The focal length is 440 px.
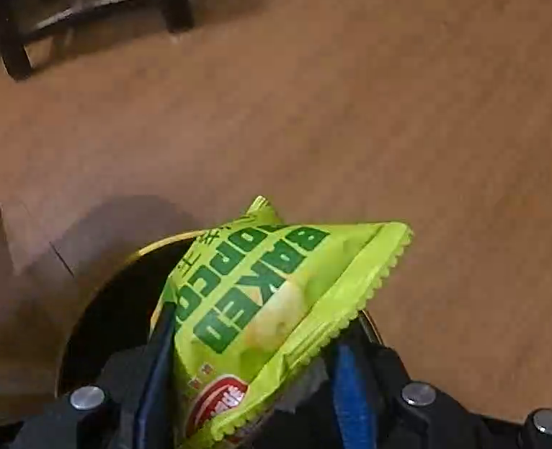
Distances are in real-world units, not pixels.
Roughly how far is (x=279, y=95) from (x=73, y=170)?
0.361 metres

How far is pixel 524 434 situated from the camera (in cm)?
7.0

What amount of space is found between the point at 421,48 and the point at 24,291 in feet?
2.522

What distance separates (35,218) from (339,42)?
1.960 feet

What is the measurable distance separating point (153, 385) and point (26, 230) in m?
0.673

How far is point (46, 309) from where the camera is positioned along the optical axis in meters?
0.578

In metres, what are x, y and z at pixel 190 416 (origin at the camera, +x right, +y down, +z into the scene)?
(-0.019, 0.045, 0.095)

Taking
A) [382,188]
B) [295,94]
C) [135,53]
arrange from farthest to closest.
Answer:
[135,53], [295,94], [382,188]

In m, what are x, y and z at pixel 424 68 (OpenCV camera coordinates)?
(0.252, -0.256, 0.681)

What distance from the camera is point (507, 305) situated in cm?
49.9

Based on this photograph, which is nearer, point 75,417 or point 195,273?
point 75,417

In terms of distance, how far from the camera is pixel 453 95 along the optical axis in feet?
2.133

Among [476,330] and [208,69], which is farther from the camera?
[208,69]

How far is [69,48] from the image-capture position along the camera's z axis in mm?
833

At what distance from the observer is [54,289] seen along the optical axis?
0.590 meters

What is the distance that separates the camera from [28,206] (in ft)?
2.175

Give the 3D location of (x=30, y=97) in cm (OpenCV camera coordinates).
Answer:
(-50.1, -25.8, 78.1)

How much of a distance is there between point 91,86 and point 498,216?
73.2cm

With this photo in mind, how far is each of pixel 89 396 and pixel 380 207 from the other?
1.761 feet

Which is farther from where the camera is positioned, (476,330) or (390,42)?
(390,42)

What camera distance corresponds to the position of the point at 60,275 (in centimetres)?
59.9

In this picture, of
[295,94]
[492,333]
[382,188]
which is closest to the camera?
[492,333]

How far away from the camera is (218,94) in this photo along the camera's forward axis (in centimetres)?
70.7
